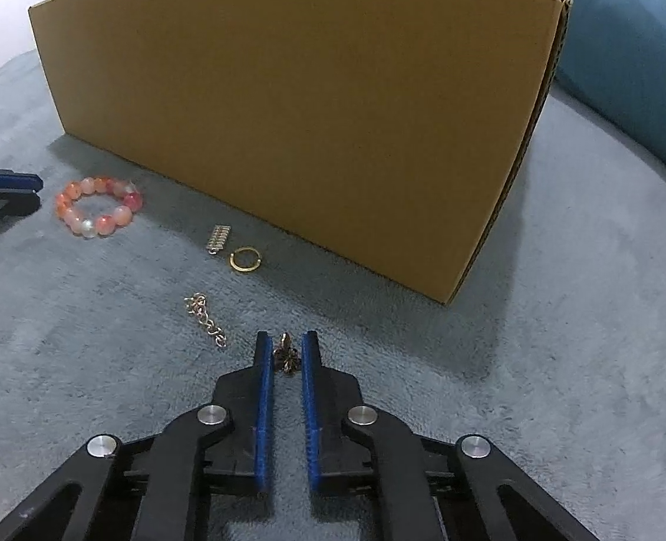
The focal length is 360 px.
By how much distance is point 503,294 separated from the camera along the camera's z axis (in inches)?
5.63

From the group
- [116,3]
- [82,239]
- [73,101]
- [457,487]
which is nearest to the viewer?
[457,487]

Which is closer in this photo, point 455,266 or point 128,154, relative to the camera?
point 455,266

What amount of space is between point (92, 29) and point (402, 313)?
19.0cm

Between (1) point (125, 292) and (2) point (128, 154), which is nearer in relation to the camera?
(1) point (125, 292)

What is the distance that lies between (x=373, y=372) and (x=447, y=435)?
0.109ft

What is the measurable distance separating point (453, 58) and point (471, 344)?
0.097m

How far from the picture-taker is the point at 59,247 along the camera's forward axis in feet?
0.463

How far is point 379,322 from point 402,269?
21 millimetres

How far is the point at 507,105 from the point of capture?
73 mm

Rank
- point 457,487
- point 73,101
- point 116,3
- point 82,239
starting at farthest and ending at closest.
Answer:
1. point 73,101
2. point 82,239
3. point 116,3
4. point 457,487

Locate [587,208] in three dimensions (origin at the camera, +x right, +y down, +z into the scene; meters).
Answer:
(0.165, -0.037, 0.188)

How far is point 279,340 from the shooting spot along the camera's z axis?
12.1 cm

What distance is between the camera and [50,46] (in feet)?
0.465

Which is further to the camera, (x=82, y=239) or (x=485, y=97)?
(x=82, y=239)

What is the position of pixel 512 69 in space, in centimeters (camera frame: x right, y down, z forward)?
(4.2, -4.4, 6.6)

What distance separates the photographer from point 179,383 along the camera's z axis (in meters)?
0.107

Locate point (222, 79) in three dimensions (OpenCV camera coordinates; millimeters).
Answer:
(-36, -65, 107)

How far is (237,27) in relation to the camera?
0.089 meters

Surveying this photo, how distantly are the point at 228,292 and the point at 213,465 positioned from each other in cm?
7.6

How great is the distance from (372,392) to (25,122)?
380mm

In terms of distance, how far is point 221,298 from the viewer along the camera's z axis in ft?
0.428

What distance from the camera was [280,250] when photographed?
14.8cm
